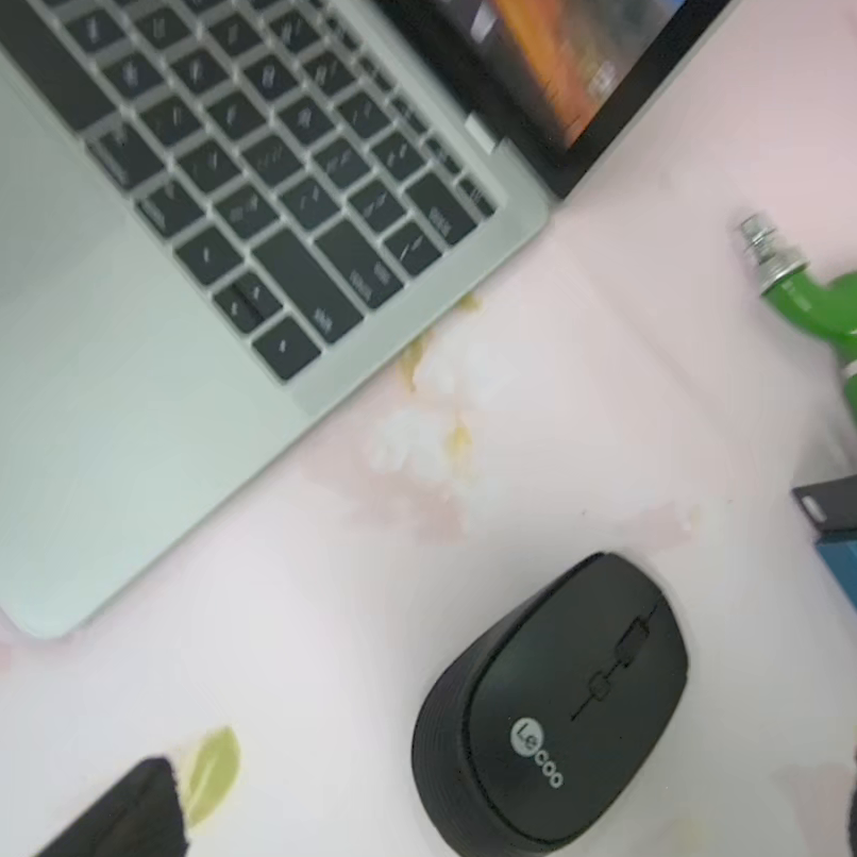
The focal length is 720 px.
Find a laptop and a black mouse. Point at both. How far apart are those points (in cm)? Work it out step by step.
Laptop: pixel (106, 80), depth ≈ 24.0 cm
Black mouse: pixel (545, 709), depth ≈ 21.4 cm
Gap in the image plane ≈ 23.7 cm
Depth gap = 24.0 − 21.4 = 2.6 cm
Total distance = √(gap in the image plane² + depth gap²) = √(23.7² + 2.6²) = 23.8 cm
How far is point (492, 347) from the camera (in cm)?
26.7
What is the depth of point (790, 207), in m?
0.329
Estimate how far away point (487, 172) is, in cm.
27.5
